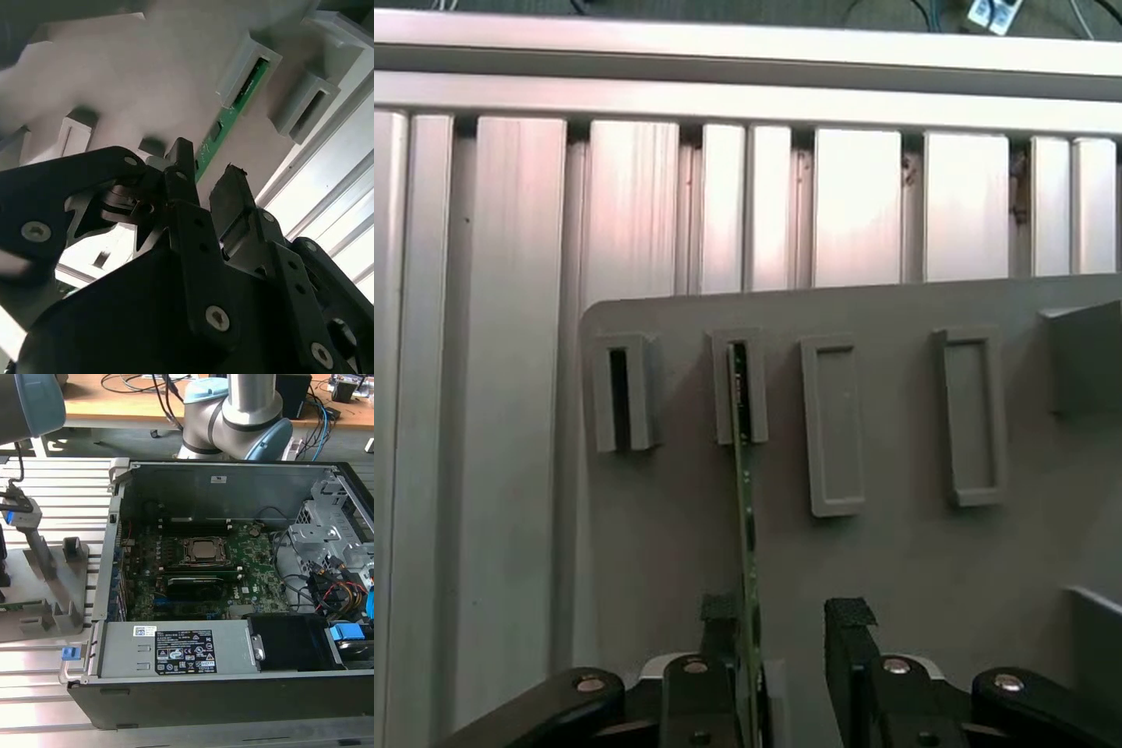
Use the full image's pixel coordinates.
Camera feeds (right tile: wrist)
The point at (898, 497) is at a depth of 208 mm.
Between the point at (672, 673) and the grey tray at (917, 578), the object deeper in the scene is the grey tray at (917, 578).
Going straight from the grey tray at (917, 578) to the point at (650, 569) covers 90 mm.
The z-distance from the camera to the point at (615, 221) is 217 mm.
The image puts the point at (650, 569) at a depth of 204 mm.
